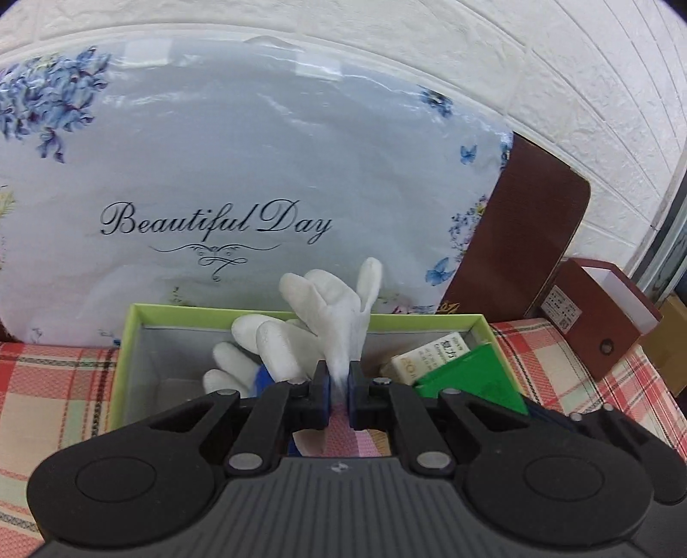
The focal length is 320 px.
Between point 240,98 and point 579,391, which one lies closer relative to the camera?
point 240,98

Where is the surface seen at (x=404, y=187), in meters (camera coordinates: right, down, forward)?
(0.051, -0.079, 0.235)

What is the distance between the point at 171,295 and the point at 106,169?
4.54 inches

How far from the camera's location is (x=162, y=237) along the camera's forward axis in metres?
0.198

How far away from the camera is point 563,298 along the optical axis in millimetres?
420

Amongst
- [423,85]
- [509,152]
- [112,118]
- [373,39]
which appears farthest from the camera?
[509,152]

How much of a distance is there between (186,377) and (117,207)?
0.143m

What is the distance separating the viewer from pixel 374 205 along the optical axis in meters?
0.237

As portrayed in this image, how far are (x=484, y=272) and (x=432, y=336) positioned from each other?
0.437 ft

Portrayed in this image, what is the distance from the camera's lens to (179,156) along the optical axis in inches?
6.57

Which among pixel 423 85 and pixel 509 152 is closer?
pixel 423 85

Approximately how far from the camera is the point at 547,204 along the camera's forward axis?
0.990 feet

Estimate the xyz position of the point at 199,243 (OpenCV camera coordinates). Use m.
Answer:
(-0.100, -0.034, 0.212)

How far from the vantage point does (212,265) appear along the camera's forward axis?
22.7 cm

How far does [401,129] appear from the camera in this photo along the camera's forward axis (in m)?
0.202

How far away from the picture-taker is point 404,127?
20.2 cm

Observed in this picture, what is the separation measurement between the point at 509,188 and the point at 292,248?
8.50 inches

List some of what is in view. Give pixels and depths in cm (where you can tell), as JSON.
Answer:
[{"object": "light-green open box", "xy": [129, 343], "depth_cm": 15.8}, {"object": "brown-red small box", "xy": [601, 317], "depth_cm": 35.5}, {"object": "red plaid cloth", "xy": [52, 386]}, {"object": "white glove", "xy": [326, 308], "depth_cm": 16.8}]
